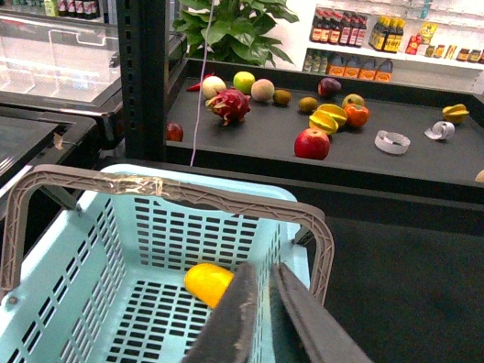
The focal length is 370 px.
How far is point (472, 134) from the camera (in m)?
1.321
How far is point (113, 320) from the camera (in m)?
0.543
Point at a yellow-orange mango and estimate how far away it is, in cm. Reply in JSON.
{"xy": [208, 282], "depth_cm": 55.7}
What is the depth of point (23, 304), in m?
0.340
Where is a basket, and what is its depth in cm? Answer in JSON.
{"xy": [71, 319], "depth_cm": 42.9}
